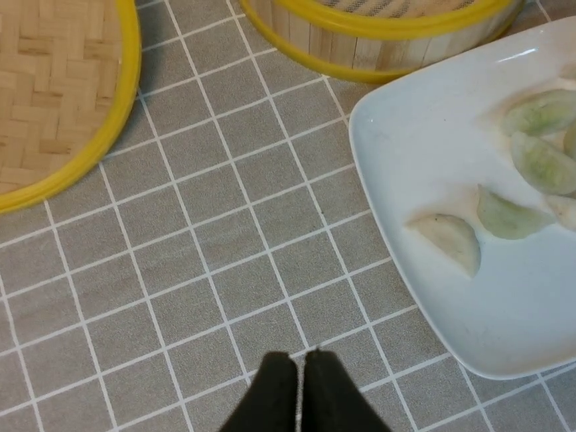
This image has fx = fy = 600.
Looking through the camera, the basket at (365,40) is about 42.8 cm away.
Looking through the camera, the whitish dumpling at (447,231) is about 42.6 cm away.
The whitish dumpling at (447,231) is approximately 2.6 cm in width.
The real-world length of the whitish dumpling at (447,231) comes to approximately 4.8 cm.
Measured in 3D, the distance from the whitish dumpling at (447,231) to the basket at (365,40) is 14.8 cm.
